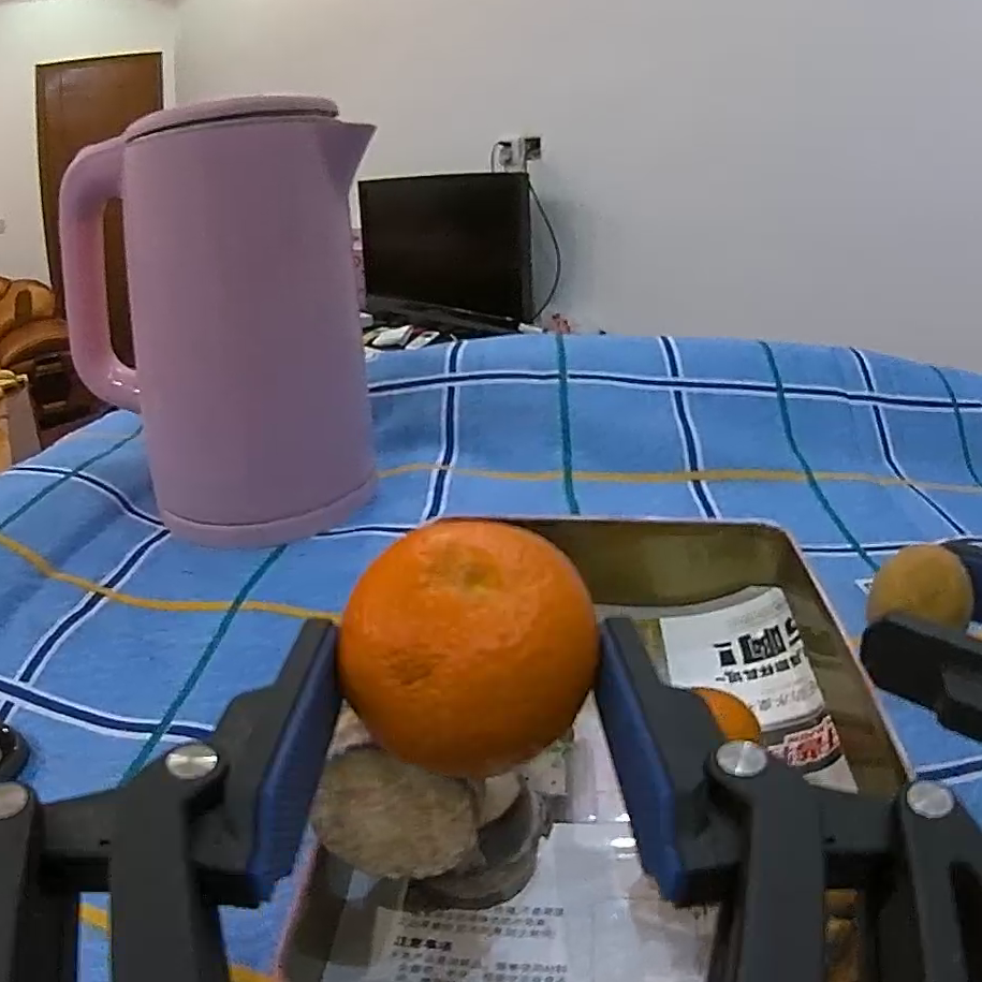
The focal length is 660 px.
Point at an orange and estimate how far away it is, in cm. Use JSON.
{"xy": [465, 638], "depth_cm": 10.0}
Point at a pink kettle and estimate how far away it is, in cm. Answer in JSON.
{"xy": [245, 386], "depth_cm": 31.0}
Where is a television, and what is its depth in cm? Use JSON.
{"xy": [446, 240], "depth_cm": 196.9}
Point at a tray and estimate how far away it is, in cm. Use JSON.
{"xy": [638, 566], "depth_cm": 26.6}
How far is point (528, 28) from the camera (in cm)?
163.2
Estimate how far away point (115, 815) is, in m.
0.067
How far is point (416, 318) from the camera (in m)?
2.150
